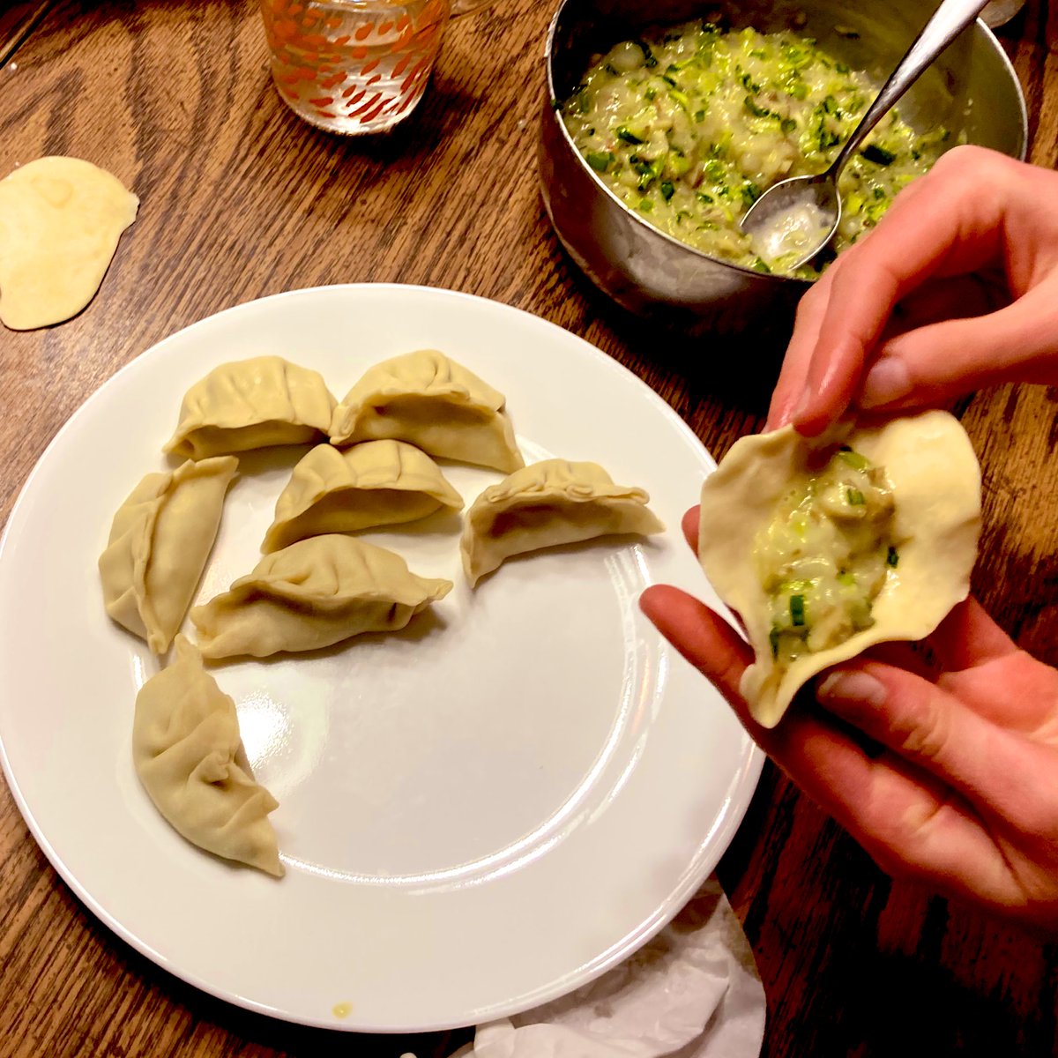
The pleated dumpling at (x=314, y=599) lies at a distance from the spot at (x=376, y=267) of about 6 inches.
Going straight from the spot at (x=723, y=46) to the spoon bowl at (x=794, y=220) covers 4 inches.
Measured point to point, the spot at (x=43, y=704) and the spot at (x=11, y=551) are 2 inches apart.
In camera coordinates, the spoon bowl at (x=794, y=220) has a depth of 21 inches.
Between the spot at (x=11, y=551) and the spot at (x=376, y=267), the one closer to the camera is the spot at (x=11, y=551).
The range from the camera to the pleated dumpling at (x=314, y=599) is 19 inches.
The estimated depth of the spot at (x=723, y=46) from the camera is 22 inches.
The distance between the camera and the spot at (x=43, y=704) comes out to 18 inches.
